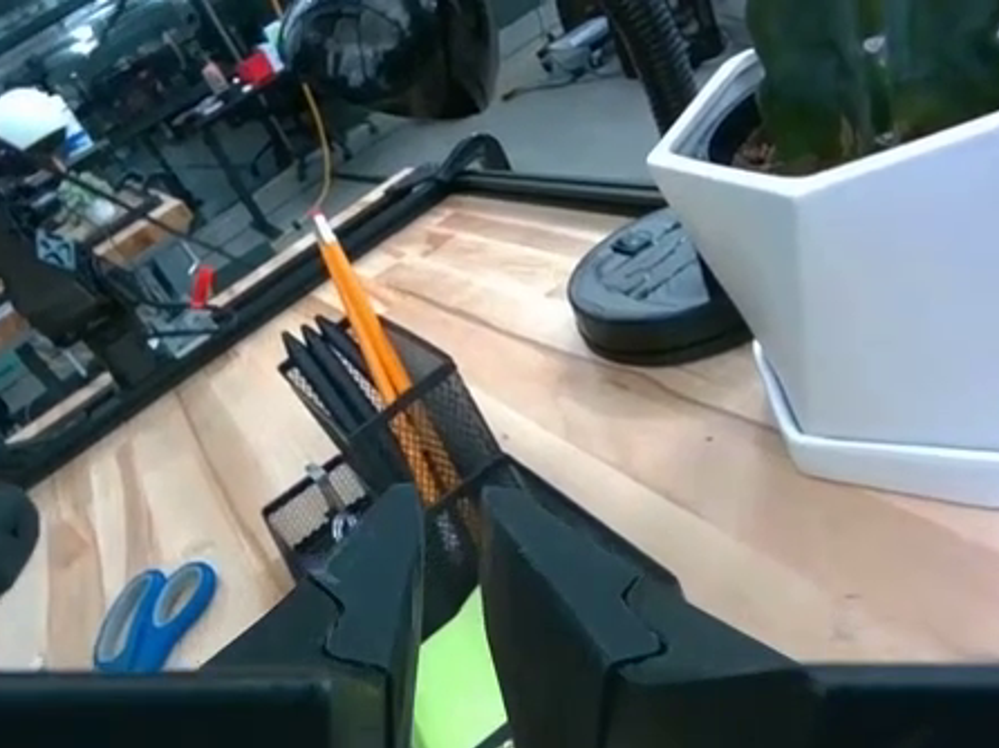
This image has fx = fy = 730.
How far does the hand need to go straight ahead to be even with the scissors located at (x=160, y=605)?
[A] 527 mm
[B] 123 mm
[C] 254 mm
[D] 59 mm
[C]
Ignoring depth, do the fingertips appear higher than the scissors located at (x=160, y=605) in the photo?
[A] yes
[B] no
[A]
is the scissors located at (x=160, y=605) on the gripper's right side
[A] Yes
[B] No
[B]
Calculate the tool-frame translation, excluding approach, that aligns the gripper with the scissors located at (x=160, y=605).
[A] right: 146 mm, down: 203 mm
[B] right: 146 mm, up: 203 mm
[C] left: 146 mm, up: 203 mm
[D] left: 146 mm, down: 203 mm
[D]
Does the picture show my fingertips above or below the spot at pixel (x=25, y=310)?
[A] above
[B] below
[B]
